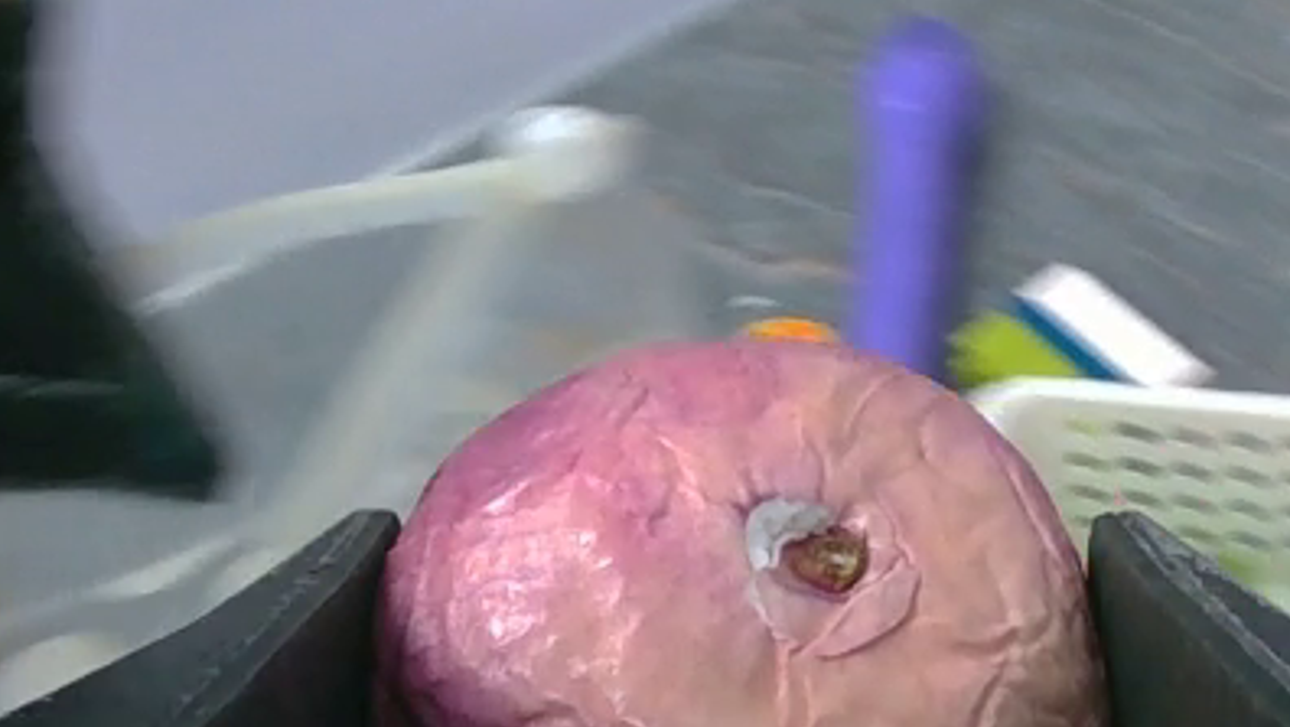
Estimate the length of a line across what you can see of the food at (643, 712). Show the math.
True size ≈ 6.3 cm
Opposite edges: (376, 712), (1105, 712)
Size in pixels = 1105 − 376 = 729 px
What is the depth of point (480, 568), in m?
0.118
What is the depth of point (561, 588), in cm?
11.4
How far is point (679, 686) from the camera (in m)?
0.110
